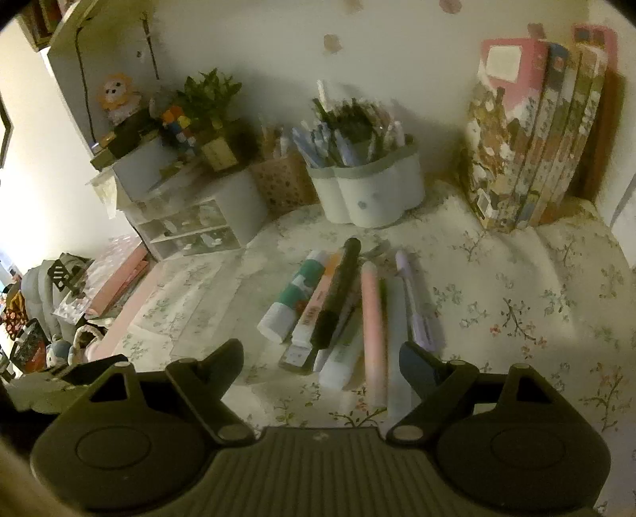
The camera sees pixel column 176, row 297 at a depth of 41.1 cm.
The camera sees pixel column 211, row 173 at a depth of 46.6 cm.
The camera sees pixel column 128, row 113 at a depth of 37.9 cm.
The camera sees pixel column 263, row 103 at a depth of 42.0 cm.
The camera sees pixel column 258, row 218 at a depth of 47.7 cm.
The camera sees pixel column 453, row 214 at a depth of 33.5 cm.
